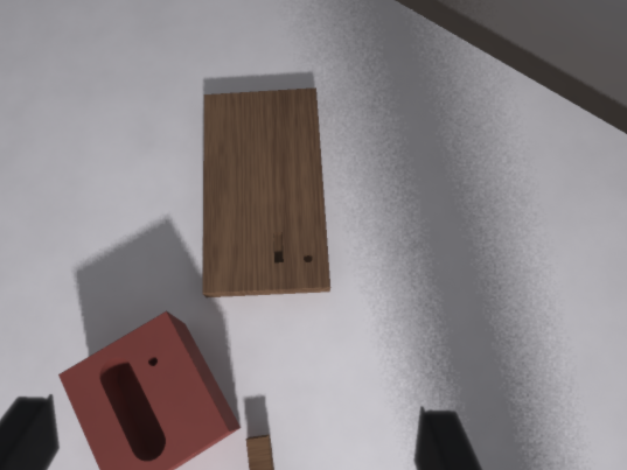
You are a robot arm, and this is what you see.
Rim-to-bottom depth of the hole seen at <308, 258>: 0.5 centimeters
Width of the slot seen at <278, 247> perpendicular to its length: 0.8 centimeters
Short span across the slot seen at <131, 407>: 2.4 centimeters
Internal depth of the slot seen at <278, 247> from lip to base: 0.9 centimeters
